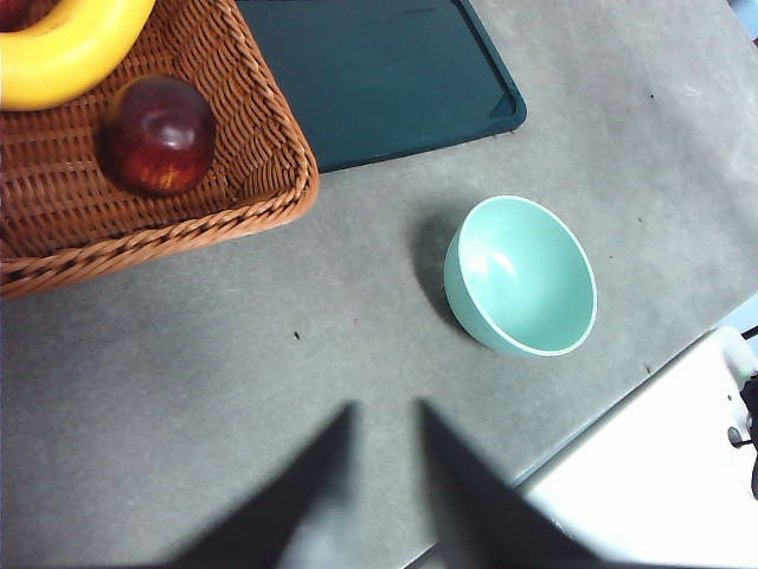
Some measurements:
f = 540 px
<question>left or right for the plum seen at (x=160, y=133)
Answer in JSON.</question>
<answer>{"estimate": "left"}</answer>
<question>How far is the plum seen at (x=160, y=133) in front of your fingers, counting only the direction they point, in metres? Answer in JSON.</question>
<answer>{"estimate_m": 0.180}</answer>
